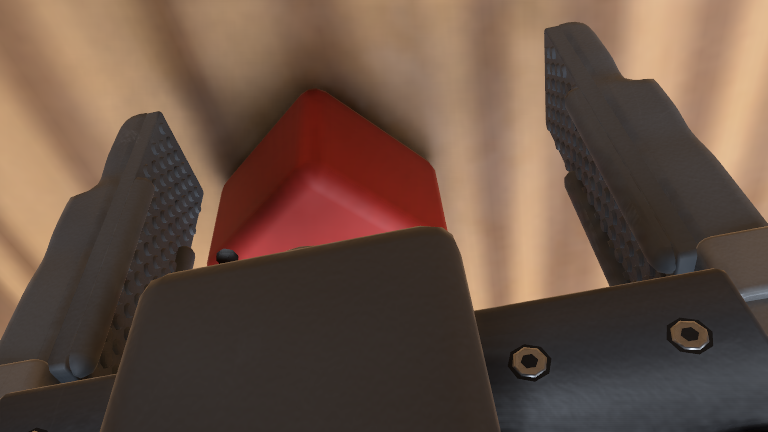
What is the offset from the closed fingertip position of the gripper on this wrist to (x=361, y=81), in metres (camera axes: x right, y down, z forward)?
(-0.001, -0.016, 0.030)

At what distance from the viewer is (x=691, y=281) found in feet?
0.236

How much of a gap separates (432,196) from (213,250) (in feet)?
0.223

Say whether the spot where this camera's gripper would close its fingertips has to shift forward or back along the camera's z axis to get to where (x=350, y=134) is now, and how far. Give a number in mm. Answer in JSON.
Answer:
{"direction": "forward", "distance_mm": 20}

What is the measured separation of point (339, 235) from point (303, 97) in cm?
4.4

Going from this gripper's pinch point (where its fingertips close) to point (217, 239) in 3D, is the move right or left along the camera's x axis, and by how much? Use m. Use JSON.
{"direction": "left", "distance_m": 0.043}

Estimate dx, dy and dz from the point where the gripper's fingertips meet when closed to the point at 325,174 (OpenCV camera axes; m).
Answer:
(-0.009, 0.015, -0.001)

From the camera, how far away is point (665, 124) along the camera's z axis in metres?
0.108

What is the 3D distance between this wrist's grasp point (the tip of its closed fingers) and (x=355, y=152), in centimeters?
1.7

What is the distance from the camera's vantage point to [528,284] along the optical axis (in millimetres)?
256

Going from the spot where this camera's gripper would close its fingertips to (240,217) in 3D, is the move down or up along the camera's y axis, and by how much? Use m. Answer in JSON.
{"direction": "down", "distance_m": 0.026}

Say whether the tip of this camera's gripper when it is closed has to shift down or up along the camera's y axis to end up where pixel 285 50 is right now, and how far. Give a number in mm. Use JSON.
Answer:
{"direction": "up", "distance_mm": 23}

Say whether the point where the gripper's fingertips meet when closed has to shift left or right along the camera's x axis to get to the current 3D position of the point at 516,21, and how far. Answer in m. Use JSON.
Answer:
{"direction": "right", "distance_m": 0.045}

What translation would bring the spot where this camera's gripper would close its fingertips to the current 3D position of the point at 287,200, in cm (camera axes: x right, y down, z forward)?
(-1.9, 2.2, 0.2)

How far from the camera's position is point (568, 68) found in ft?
0.421

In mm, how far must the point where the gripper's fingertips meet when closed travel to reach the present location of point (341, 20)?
34

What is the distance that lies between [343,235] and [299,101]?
1.71 inches

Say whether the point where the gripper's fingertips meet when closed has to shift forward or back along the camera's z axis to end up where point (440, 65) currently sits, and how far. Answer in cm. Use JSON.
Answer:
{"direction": "forward", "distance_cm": 2.8}

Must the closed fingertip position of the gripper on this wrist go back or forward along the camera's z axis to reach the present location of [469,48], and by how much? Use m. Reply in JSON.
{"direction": "forward", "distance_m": 0.024}

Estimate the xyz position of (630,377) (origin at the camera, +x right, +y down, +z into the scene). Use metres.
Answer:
(0.026, 0.017, 0.065)
